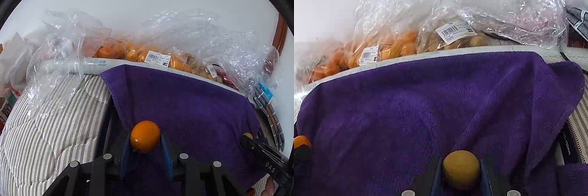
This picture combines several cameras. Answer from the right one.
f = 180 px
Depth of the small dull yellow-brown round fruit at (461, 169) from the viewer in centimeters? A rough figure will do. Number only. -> 11
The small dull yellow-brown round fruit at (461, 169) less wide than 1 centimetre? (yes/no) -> no
